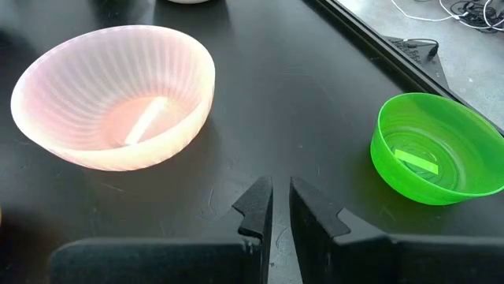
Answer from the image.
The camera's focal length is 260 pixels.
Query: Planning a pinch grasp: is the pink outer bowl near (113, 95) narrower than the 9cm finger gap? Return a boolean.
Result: False
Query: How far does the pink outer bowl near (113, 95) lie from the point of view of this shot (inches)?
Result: 11.6
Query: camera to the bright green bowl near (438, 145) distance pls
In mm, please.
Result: 279
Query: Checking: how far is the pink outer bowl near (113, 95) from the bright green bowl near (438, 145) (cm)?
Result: 37.4
